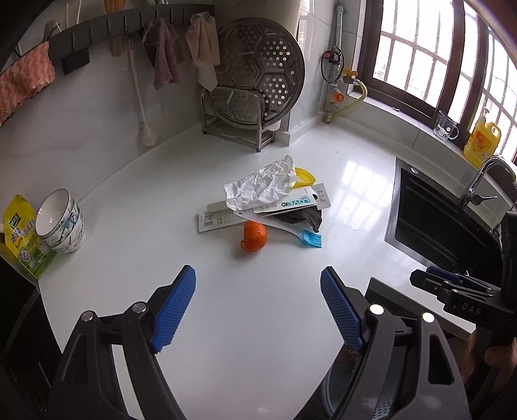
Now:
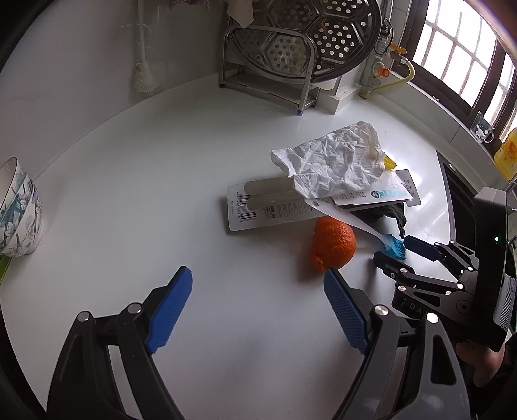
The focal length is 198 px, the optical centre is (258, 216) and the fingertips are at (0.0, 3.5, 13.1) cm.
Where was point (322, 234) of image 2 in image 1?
[245, 230]
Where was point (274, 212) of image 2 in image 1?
[222, 220]
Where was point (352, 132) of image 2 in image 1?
[277, 165]
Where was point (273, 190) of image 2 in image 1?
[222, 208]
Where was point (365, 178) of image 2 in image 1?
[276, 195]
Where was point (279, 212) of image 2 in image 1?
[224, 220]
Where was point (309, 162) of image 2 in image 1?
[243, 189]
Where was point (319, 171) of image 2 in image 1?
[246, 194]
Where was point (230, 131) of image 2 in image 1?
[206, 171]
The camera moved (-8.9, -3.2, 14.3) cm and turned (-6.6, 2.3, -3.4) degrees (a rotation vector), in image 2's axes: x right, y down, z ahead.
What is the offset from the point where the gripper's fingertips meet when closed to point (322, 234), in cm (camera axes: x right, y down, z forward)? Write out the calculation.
Match in image 1: (245, 230)
Lens distortion: small
With the camera's turn undone = (245, 230) rotated by (6.6, -2.3, 3.4) degrees = (237, 206)
Parallax in x = 237 - 322 = -85 px
Pixels from centre = 237 - 258 = -21 px
Depth = (focal length · move right - pixels from centre · move ahead) / parallax = (198 · (-8.9) - (-21) · 14.3) / (-85) = (-1762.2 - (-300.3)) / (-85) = -1461.9 / (-85) = 17.2 cm
Right of the camera ≈ 5.8 cm
Down from the camera ≈ 1.6 cm
Offset = (right, down, depth) - fingertips = (5.8, 1.6, 17.2) - (0.0, 3.5, 13.1) = (5.8, -1.9, 4.1) cm
Between the fingers? no
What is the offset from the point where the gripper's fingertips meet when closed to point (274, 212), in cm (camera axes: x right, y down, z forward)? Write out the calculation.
Match in image 1: (222, 220)
Lens distortion: small
With the camera's turn undone = (222, 220) rotated by (6.6, -2.3, 3.4) degrees = (214, 195)
Parallax in x = 214 - 274 = -60 px
Pixels from centre = 214 - 258 = -44 px
Depth = (focal length · move right - pixels from centre · move ahead) / parallax = (198 · (-8.9) - (-44) · 14.3) / (-60) = (-1762.2 - (-629.2)) / (-60) = -1133 / (-60) = 18.9 cm
Right of the camera = (x - centre x) · depth / focal length = (274 - 258) · 18.9 / 198 = 1.5 cm
Down from the camera = (y - centre y) · depth / focal length = (212 - 216) · 18.9 / 198 = -0.4 cm
Offset = (right, down, depth) - fingertips = (1.5, -0.4, 18.9) - (0.0, 3.5, 13.1) = (1.5, -3.9, 5.8) cm
Between the fingers? no
